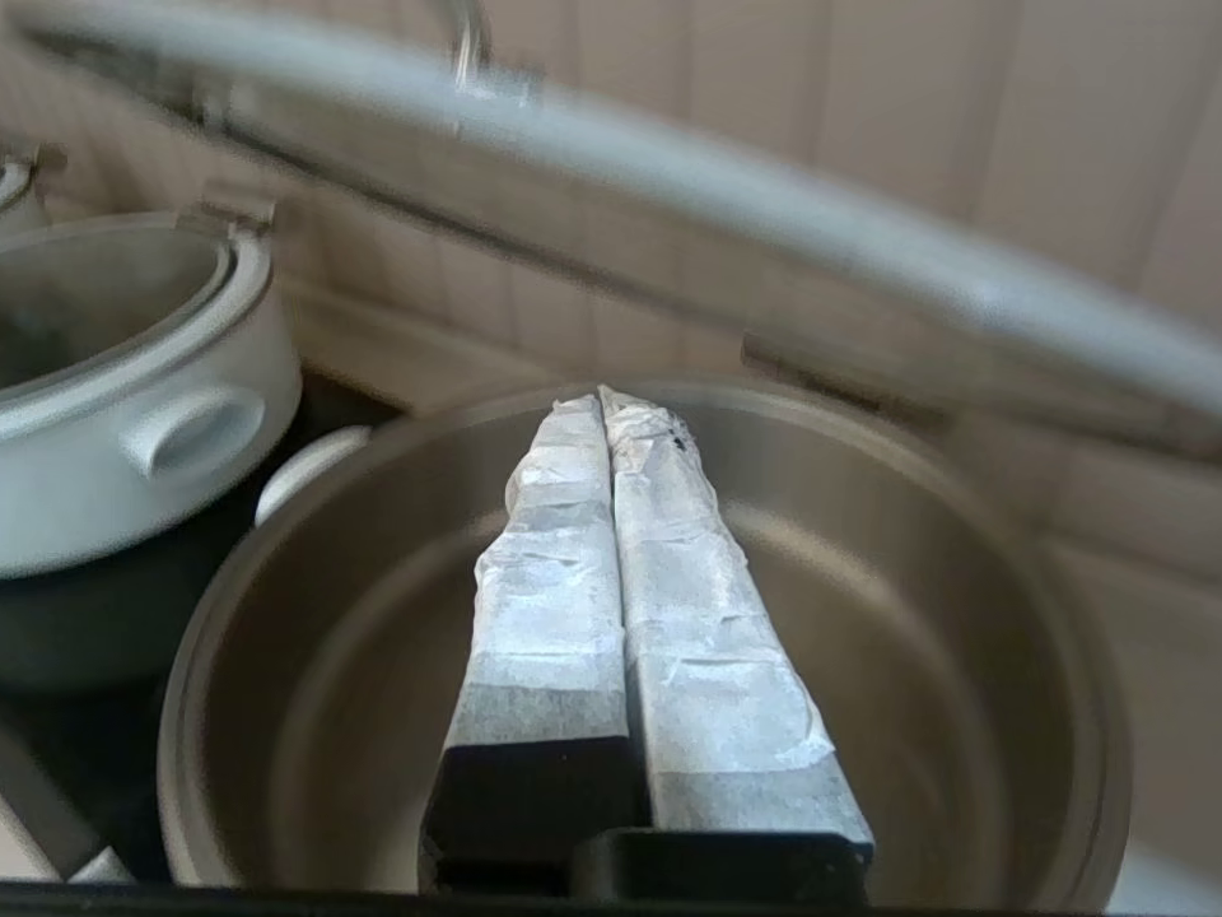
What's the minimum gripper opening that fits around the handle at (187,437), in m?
0.049 m

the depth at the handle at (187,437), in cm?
49.7 cm

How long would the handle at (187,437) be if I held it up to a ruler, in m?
0.090 m

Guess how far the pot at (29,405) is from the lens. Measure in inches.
18.0 in

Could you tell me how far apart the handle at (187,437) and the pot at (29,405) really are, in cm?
8.4 cm

